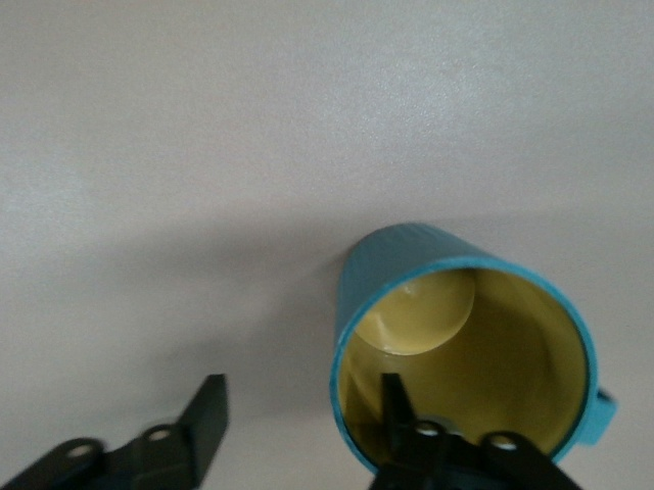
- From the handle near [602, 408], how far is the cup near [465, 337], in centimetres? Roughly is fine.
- about 8 centimetres
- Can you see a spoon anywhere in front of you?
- No, there is no spoon in view.
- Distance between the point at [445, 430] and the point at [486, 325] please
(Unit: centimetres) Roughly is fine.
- about 9 centimetres
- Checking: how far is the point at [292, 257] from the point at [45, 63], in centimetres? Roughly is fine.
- about 16 centimetres
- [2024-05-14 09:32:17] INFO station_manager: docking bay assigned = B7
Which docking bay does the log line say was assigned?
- Bay B7
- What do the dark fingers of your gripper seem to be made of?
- They look like black plastic or metal parts held together with screws.
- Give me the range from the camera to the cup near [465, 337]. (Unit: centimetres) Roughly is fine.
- about 19 centimetres
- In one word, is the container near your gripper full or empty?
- Empty
